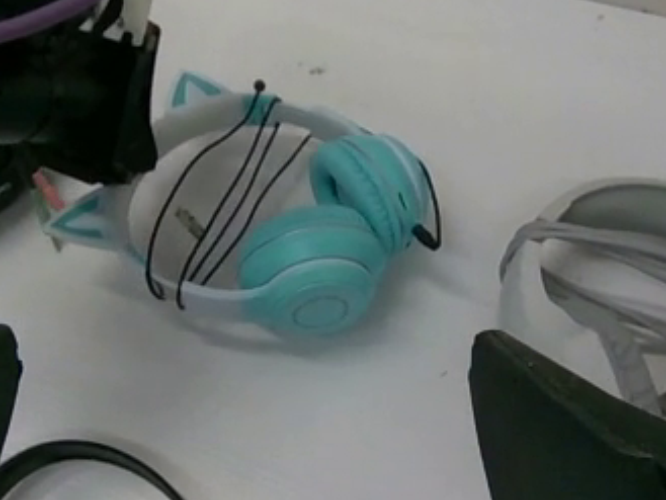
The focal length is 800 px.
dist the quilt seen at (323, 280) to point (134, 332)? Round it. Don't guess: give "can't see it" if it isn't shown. can't see it
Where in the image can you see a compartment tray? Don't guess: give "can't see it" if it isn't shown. can't see it
